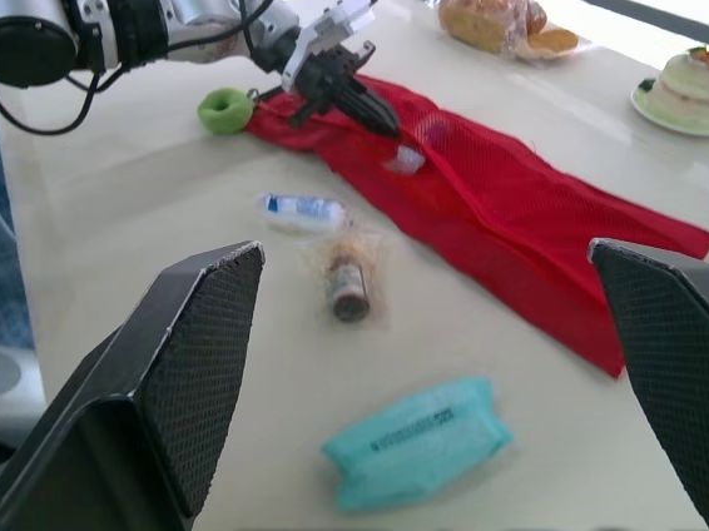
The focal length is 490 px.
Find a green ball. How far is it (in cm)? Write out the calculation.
Position in the image: (227, 108)
Edges: (208, 129), (243, 93)
Apparent span = √((243 - 208)² + (129 - 93)²) = 50 px
Physical span ≈ 5.6 cm
Distance from the camera = focal length · physical span / apparent span = 490 · 5.6 / 50 = 54.9 cm
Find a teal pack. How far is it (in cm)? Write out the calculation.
Position in the image: (405, 452)
Edges: (342, 481), (494, 413)
Apparent span = √((494 - 342)² + (481 - 413)²) = 167 px
Physical span ≈ 9.0 cm
Distance from the camera = focal length · physical span / apparent span = 490 · 9.0 / 167 = 26.4 cm
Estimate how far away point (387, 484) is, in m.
0.251
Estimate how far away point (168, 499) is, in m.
0.063
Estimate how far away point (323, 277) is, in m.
0.373
